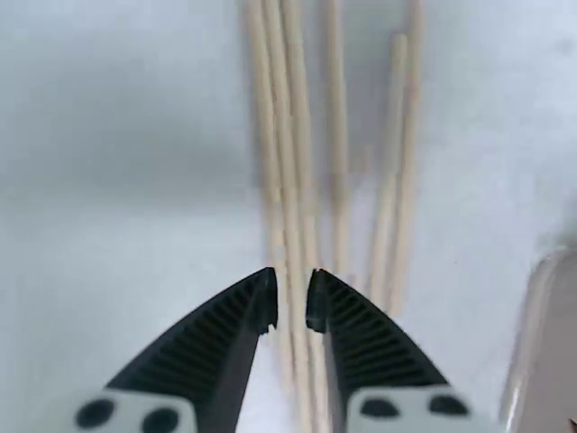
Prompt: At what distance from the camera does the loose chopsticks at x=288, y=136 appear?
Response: Approximately 14.9cm

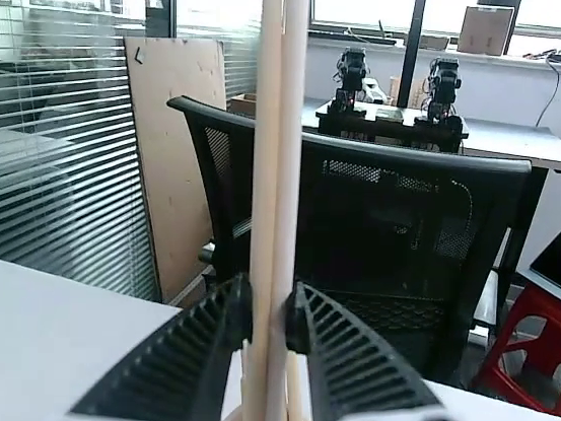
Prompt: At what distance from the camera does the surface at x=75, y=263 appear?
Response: Approximately 105.6cm

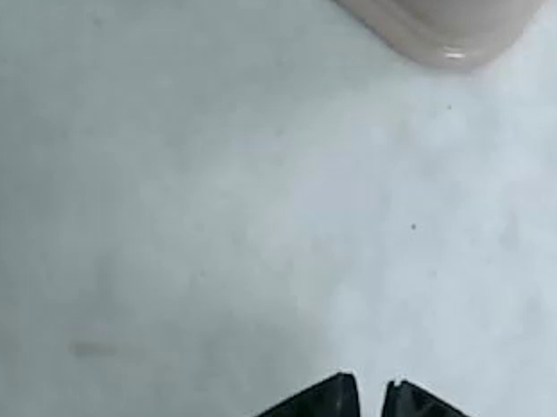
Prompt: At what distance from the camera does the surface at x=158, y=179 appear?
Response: Approximately 16.2cm

